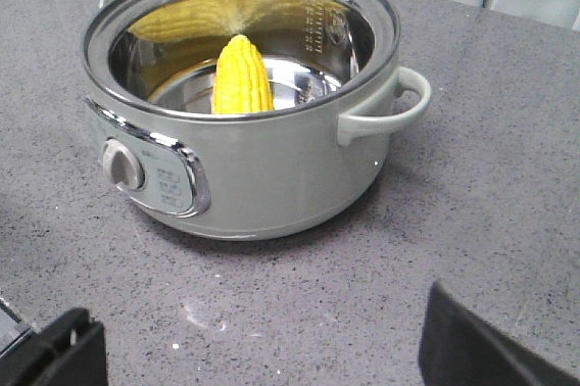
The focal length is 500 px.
**Question:** Shove the yellow corn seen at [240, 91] toward the round knob: does it go right or left in this picture?
**Answer:** left

**Question:** If something were placed exactly halfway between the yellow corn and the round knob, would it appear to the left of the yellow corn?
**Answer:** yes

